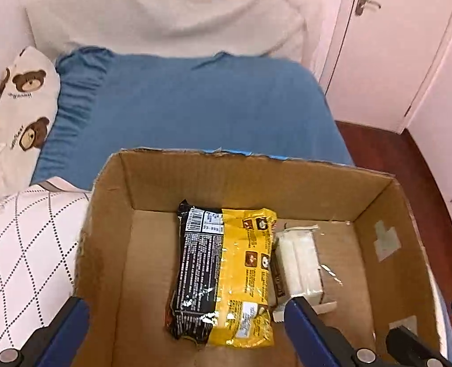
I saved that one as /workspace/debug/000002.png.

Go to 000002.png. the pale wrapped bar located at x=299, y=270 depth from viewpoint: 0.281 m.
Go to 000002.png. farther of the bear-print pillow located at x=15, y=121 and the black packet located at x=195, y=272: The bear-print pillow.
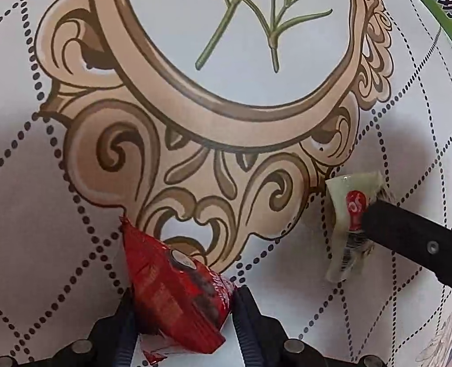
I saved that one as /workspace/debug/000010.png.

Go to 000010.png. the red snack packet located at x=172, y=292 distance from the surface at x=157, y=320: 0.013 m.
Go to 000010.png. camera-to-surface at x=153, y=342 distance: 0.091 m.
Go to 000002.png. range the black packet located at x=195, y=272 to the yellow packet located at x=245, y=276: 0.051 m.
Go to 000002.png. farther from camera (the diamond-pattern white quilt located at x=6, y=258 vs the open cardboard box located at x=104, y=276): The diamond-pattern white quilt.
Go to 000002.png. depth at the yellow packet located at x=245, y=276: 0.259 m.
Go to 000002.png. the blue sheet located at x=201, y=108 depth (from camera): 1.005 m.
